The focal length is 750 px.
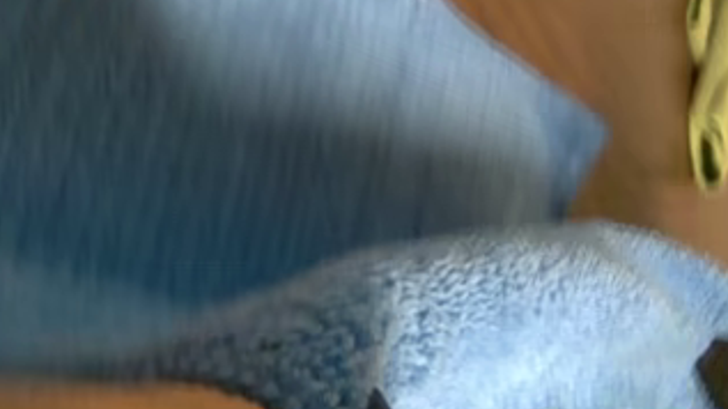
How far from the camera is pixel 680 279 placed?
273 mm

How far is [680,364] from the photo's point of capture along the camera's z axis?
0.268 metres

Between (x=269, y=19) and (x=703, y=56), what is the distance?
50.7 cm

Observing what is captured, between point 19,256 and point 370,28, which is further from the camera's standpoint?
point 370,28

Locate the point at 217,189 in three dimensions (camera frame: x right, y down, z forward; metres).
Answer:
(-0.041, -0.004, 0.206)

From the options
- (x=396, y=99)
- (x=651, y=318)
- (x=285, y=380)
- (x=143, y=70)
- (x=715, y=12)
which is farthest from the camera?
(x=715, y=12)

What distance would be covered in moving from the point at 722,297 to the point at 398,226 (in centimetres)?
12.2

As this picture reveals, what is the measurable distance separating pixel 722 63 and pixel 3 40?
0.594 meters

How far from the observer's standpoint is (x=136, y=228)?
187 millimetres

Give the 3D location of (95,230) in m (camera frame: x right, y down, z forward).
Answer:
(-0.065, 0.006, 0.179)

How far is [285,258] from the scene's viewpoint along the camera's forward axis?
0.748 feet

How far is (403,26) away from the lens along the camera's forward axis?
10.79 inches

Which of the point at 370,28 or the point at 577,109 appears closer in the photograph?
the point at 370,28

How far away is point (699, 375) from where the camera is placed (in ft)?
0.910

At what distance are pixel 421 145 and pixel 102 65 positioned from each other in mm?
142

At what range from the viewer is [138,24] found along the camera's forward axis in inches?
7.19

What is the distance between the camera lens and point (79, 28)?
0.170 meters
